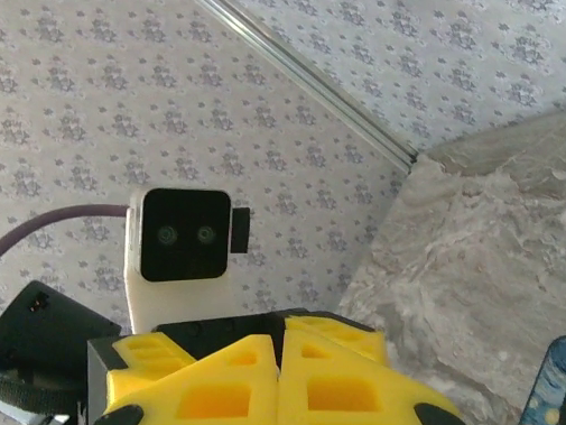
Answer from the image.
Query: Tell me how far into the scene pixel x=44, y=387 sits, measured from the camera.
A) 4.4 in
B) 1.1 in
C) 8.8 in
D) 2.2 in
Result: C)
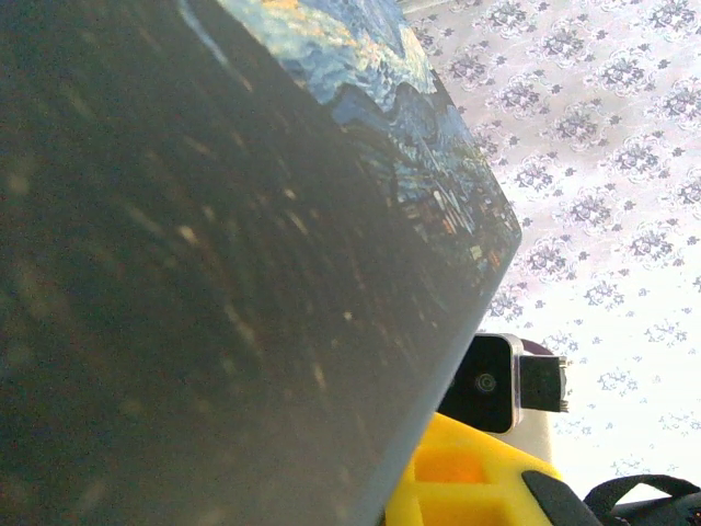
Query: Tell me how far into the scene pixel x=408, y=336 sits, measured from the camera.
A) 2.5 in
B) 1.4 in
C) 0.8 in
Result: A)
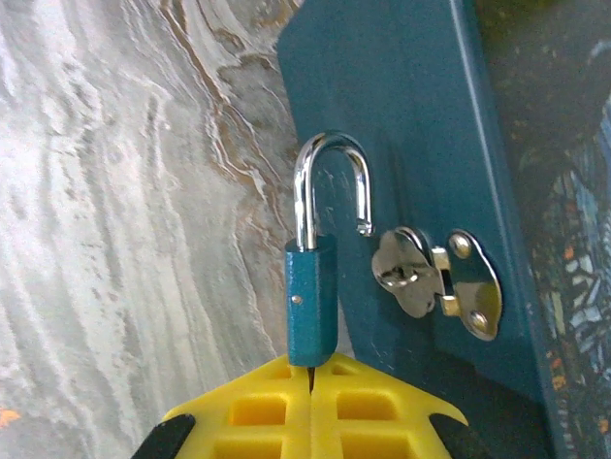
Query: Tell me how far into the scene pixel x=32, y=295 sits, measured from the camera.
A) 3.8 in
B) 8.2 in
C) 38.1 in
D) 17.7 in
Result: A)
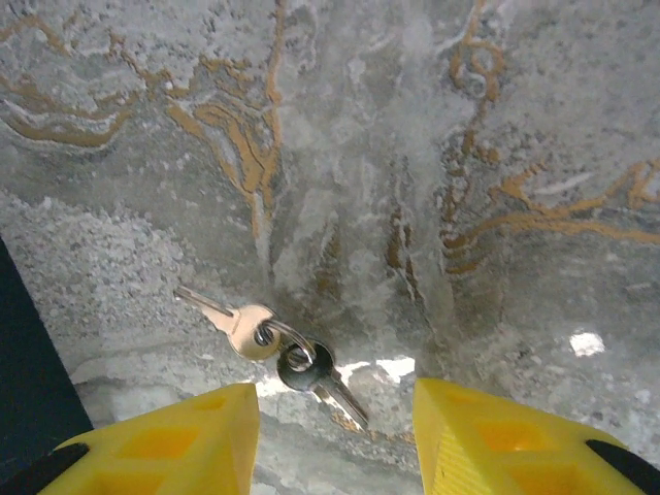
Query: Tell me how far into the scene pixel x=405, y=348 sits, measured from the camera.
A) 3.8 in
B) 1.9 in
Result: A)
